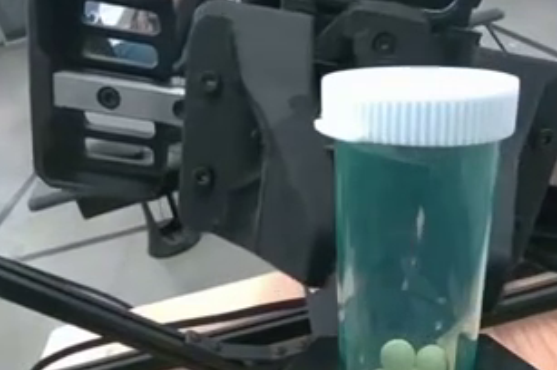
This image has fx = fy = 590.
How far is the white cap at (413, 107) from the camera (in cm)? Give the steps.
Real size ≈ 2.6 cm
Edges: (322, 107), (516, 107)
Size in pixels = 516 − 322 = 194 px
Distance from the camera = focal length × real size ÷ size in pixels = 590 × 2.6 ÷ 194 = 7.9 cm
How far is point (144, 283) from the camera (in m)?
2.14
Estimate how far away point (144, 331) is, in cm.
47.0
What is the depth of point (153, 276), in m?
2.17
